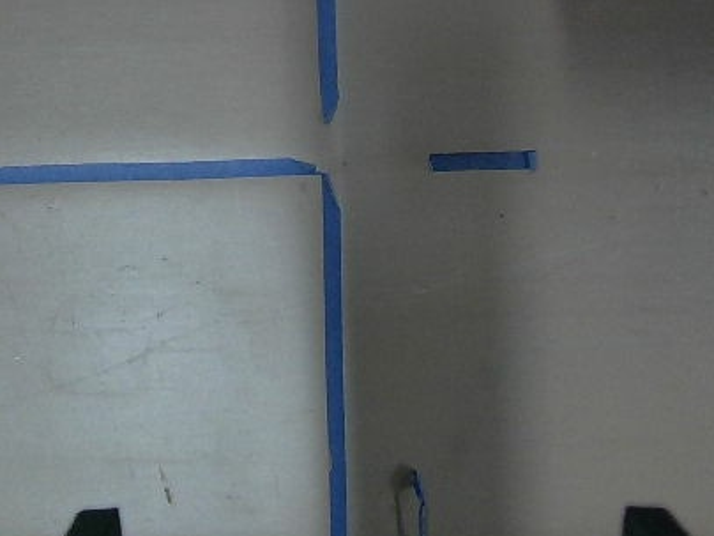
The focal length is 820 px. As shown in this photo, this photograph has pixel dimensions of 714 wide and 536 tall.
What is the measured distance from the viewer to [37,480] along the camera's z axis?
48.7 cm

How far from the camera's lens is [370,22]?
1.458 ft

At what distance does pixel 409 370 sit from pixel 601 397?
11.5 centimetres

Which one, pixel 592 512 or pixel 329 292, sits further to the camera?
pixel 592 512

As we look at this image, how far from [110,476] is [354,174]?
0.231 m

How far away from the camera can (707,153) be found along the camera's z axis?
47.1cm

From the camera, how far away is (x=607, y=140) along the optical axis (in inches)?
18.33

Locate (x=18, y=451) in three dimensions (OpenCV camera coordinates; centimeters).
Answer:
(-20.1, 10.9, 48.2)

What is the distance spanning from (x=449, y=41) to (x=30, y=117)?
0.774ft

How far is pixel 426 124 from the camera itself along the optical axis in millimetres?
458

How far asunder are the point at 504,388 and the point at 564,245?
0.091m

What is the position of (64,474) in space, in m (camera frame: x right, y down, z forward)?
(-0.174, 0.123, 0.487)

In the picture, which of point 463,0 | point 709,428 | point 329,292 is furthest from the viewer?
point 709,428

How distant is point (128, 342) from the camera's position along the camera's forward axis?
1.551 feet

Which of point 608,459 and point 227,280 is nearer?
point 227,280

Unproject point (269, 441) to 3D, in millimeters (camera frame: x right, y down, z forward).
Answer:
(-52, 103, 490)

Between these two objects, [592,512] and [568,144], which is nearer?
[568,144]

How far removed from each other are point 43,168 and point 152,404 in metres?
0.150

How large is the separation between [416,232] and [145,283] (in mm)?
158

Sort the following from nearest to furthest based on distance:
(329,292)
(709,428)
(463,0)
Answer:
(463,0), (329,292), (709,428)

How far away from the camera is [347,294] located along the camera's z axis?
47.5 centimetres

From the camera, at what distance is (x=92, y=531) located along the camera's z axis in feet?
0.442

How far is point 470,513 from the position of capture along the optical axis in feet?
1.662
